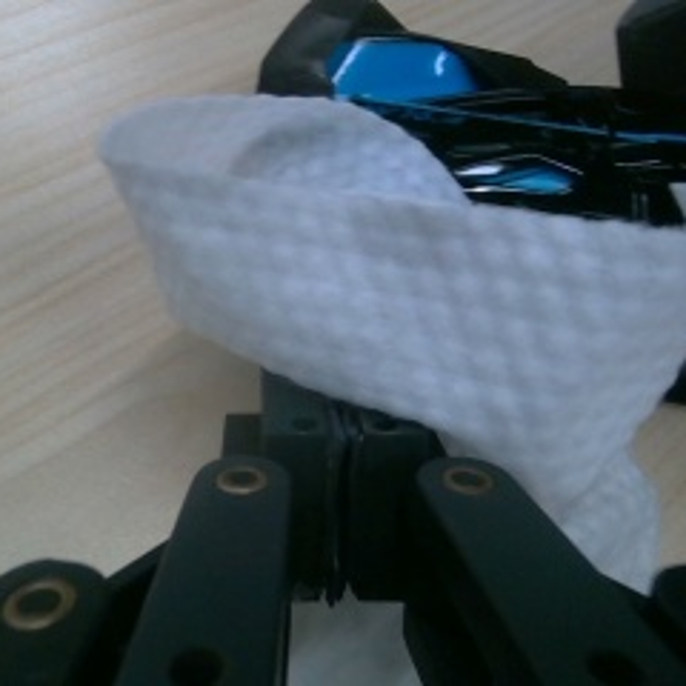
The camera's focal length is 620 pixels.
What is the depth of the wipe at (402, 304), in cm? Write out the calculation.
True size ≈ 6.7 cm
Edges: (136, 221), (668, 387)
Size in the image = sqrt((668 - 136)^2 + (387 - 221)^2) = 557 px
Distance from the camera = focal length * true size / size in the image = 620 * 6.7 / 557 = 7.5 cm
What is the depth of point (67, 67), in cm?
15.3
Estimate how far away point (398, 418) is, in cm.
7.5
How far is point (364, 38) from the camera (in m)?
0.121
